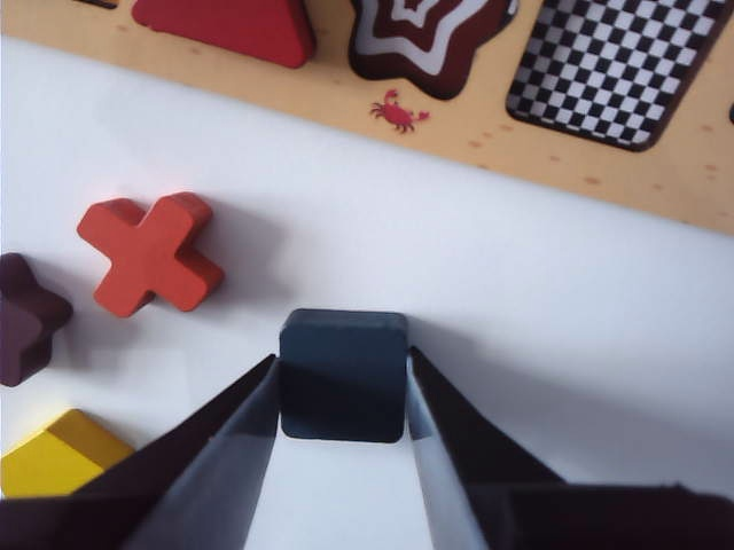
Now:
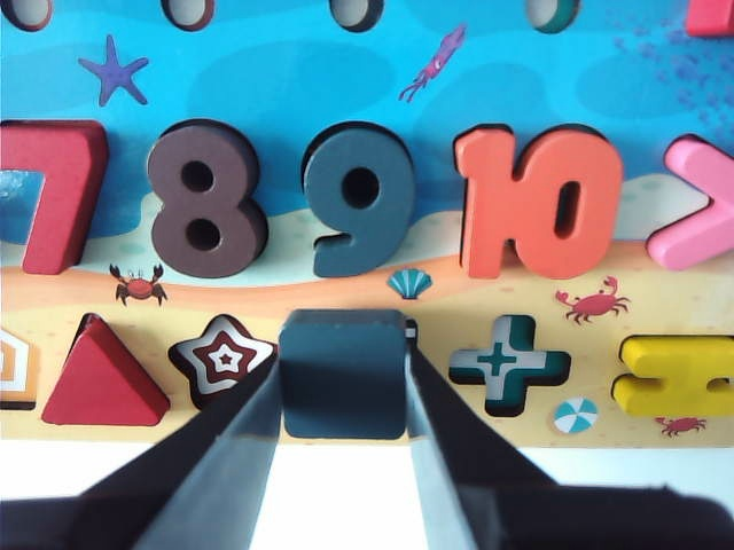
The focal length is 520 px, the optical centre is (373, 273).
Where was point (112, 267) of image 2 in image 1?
out of view
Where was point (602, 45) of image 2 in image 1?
out of view
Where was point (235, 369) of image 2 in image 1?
[418, 21]
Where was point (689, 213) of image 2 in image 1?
out of view
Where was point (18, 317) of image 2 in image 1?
out of view
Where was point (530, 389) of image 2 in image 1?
out of view
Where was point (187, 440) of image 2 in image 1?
on the gripper
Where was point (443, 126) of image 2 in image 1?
out of view
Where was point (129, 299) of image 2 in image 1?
out of view
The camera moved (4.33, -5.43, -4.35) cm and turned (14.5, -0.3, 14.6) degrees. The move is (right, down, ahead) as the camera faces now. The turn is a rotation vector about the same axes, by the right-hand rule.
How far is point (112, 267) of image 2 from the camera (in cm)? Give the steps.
Same point in image 1: out of view, so can't triangulate
Estimated depth: about 14.6 cm
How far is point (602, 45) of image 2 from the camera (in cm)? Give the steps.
Same point in image 1: out of view, so can't triangulate
Estimated depth: about 12.4 cm
